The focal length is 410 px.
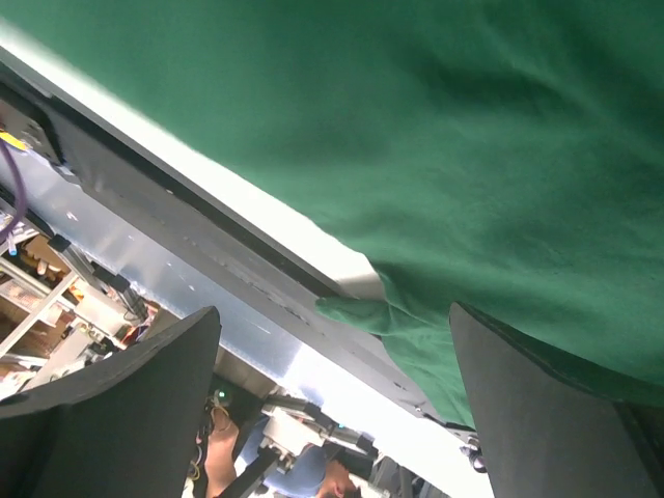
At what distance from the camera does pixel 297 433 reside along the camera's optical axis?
1041mm

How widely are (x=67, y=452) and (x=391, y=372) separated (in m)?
0.306

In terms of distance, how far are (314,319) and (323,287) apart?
0.206 ft

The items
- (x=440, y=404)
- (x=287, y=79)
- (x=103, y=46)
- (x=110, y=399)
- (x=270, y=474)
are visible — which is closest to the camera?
(x=110, y=399)

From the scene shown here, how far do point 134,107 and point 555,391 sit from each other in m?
0.220

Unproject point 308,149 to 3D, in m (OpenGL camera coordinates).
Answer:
(-0.009, 0.039, -0.152)

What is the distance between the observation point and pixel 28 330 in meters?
2.349

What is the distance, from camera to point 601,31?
7.8 centimetres

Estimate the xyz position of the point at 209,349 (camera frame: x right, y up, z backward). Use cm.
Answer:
(-4.1, -3.1, -13.4)

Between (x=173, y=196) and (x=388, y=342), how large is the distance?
18.4cm

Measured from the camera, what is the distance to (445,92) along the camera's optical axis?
4.16 inches

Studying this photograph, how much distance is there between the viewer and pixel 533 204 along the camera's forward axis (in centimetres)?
12.0

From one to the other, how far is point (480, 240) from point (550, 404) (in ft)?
0.244

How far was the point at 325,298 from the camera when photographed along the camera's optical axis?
26.1cm

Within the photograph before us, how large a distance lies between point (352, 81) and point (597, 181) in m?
0.071

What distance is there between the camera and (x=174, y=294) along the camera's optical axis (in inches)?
22.78

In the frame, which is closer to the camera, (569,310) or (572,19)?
(572,19)

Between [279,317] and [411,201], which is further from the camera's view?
[279,317]

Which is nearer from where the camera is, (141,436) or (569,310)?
(141,436)

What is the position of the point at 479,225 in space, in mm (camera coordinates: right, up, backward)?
(51, 10, -140)

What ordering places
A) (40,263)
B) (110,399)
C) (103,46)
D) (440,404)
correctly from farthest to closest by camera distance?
(40,263)
(440,404)
(103,46)
(110,399)

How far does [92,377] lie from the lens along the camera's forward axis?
8.5 centimetres

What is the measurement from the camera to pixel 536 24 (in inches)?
3.25
